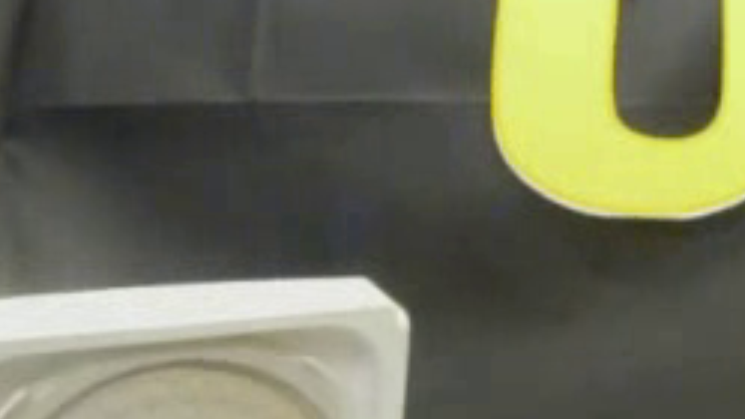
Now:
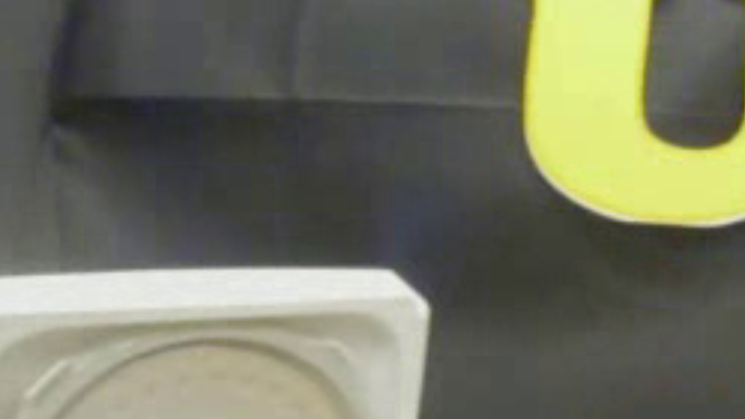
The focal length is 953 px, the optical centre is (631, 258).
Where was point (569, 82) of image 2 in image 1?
[537, 74]
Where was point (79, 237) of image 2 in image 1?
[34, 255]
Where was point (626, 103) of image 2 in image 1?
[597, 93]
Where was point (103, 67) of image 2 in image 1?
[54, 75]
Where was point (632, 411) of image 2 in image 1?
[610, 416]
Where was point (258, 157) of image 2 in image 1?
[215, 164]
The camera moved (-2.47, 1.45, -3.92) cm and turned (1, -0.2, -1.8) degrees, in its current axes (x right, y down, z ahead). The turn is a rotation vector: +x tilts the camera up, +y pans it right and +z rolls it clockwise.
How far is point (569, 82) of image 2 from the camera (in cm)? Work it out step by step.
In image 1: (537, 74)
Lens distortion: too large to triangulate
Estimated depth ~ 96.6 cm
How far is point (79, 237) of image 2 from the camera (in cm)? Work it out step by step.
In image 1: (34, 255)
Lens distortion: too large to triangulate
Estimated depth ~ 91.8 cm
